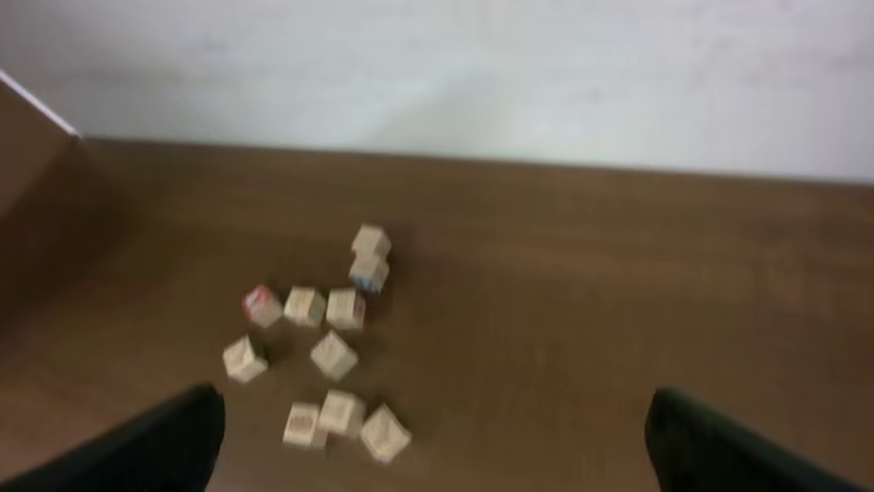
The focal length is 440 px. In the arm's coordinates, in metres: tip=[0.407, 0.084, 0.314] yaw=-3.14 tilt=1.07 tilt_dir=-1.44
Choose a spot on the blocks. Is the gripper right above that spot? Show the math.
Blocks: at (321, 358)
Where the gripper would land: below the image
Error right in the image ≈ -0.184 m
Error up in the image ≈ 0.136 m
Image right, in the arm's axes = (cos(yaw), sin(yaw)) = (cos(-3.14), sin(-3.14)) = (-1.000, -0.002)
Image up, in the arm's axes = (-sin(yaw), cos(yaw)) = (0.002, -1.000)
Move = error right × image right + error up × image up = -0.184 × (-1.000, -0.002) + 0.136 × (0.002, -1.000) = (0.184, -0.136) m
Goal = tip + move = (0.407, 0.084) + (0.184, -0.136) = (0.591, -0.052) m
Distance to move = √(0.184² + (-0.136)²) = 0.229 m
Lined up (within 0.02 m)? 0.229 ≥ 0.02, so no
